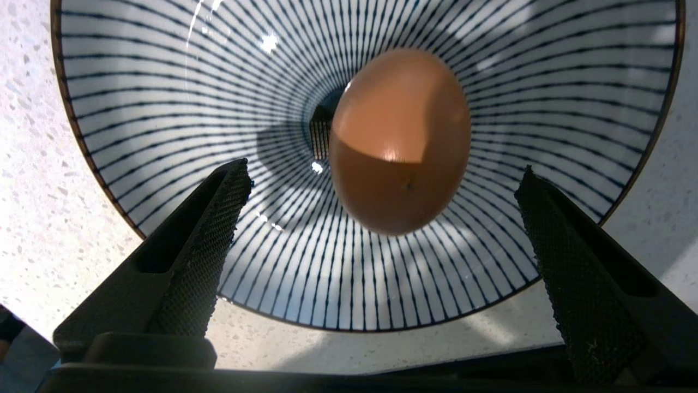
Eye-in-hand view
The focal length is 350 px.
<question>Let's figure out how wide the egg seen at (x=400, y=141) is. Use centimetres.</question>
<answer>about 3.9 centimetres</answer>
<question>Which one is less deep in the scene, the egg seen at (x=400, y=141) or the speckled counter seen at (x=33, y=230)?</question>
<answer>the egg</answer>
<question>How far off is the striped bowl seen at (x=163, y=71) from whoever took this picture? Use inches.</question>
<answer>about 4.6 inches</answer>
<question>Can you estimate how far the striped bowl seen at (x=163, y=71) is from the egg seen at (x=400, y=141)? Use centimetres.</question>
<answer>about 8.3 centimetres</answer>
